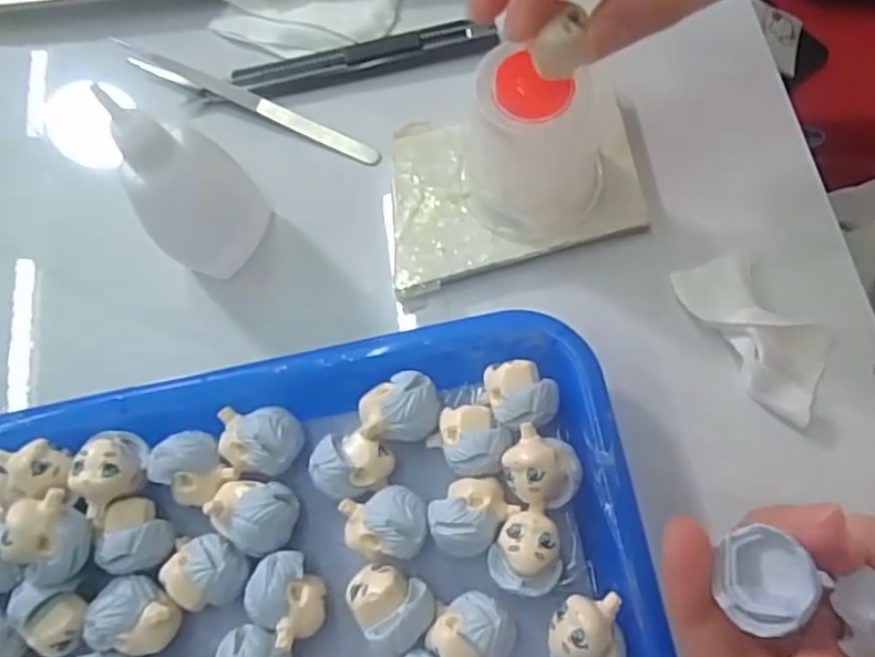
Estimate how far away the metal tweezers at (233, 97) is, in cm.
31.0
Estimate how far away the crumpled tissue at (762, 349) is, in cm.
26.3
